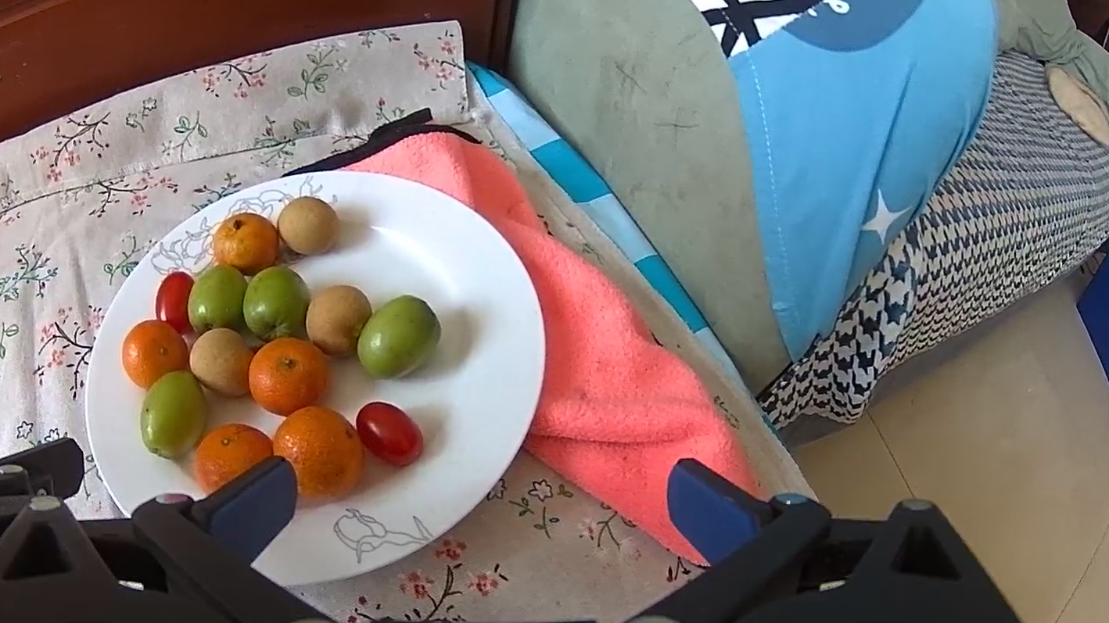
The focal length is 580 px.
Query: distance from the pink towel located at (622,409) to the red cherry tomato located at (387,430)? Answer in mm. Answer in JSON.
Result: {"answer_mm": 88}
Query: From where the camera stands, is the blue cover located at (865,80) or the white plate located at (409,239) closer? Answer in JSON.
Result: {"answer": "blue cover"}
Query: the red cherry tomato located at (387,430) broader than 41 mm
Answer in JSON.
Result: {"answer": false}
